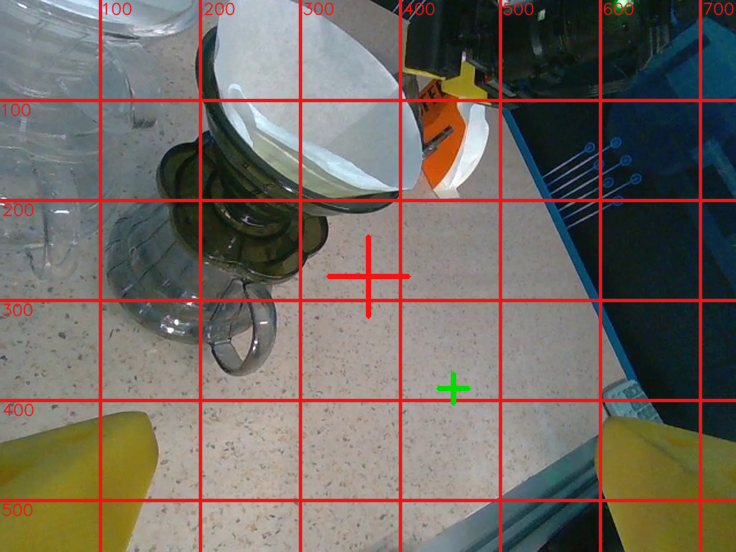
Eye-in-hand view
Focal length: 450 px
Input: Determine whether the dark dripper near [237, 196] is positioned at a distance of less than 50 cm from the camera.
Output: Yep.
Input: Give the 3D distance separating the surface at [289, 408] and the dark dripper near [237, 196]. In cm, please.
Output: 17.0 cm.
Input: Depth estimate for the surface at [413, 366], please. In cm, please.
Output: 41.4 cm.
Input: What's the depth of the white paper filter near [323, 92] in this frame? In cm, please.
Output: 22.7 cm.
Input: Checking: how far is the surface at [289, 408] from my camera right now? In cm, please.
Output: 31.9 cm.
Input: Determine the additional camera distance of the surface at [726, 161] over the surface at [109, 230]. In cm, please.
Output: 35.1 cm.
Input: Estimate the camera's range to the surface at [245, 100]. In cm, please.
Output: 15.2 cm.
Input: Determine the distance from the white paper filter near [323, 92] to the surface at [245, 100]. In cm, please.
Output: 8.5 cm.
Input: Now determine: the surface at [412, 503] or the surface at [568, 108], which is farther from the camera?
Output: The surface at [568, 108].
